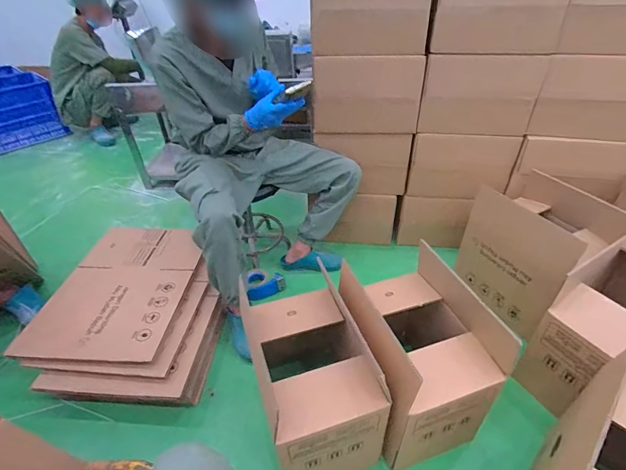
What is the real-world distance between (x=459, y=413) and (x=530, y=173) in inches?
36.06

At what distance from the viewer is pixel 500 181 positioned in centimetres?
135.3

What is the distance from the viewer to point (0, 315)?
51.29 inches

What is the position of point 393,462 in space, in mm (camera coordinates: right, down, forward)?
(195, 552, 847)

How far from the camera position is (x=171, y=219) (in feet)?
6.08

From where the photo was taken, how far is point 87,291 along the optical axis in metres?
1.15

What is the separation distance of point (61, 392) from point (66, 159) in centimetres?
195.3

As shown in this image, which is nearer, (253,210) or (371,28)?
(371,28)

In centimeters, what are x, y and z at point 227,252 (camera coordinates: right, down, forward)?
(-24.8, 5.3, 104.8)

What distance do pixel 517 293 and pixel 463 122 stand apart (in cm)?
62.0

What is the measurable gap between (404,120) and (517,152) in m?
0.42

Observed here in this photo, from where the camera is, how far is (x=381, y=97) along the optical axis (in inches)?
50.14

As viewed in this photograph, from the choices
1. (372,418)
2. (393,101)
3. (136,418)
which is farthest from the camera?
(393,101)

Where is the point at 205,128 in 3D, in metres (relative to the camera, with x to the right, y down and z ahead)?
(-0.342, -0.337, 1.164)

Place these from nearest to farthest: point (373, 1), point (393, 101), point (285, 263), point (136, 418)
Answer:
point (136, 418)
point (373, 1)
point (393, 101)
point (285, 263)

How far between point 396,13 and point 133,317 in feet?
4.07

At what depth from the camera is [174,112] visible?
3.827ft

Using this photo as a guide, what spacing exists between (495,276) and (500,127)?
520 millimetres

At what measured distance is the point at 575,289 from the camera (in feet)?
2.96

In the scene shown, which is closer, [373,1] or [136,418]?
[136,418]

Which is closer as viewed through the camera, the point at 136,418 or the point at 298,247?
the point at 136,418

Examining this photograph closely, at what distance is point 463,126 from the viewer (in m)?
1.29

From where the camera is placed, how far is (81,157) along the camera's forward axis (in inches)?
93.83
